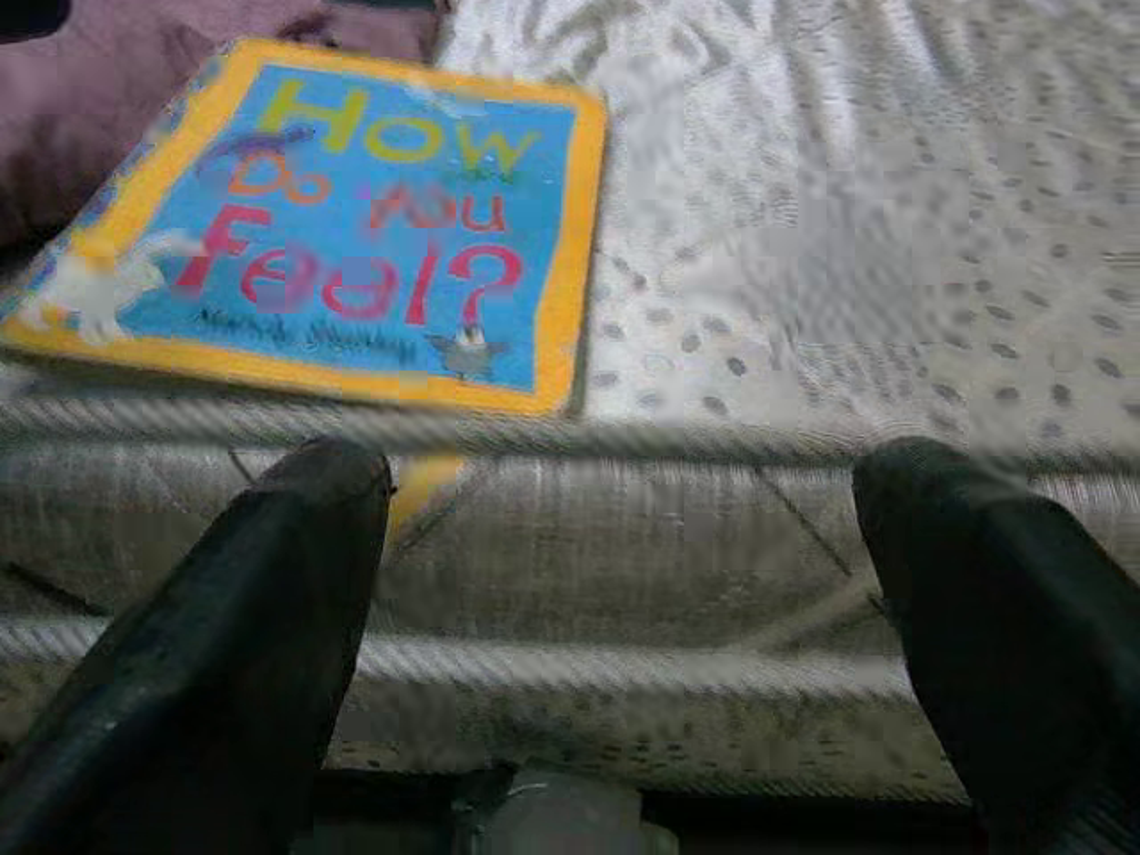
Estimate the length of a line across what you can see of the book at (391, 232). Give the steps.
Real size ~ 17.0 cm
Edges: (102, 189), (588, 262)
Apparent size = sqrt((588 - 102)**2 + (262 - 189)**2) = 491 px
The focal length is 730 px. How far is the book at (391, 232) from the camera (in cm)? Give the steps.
Depth = focal length * real size / apparent size = 730 * 17.0 / 491 = 25.3 cm
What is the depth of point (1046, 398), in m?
0.22
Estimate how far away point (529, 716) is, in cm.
26.0
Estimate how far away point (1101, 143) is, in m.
0.31
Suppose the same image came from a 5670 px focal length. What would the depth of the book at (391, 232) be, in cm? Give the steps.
Depth = focal length * real size / apparent size = 5670 * 17.0 / 491 = 196.3 cm
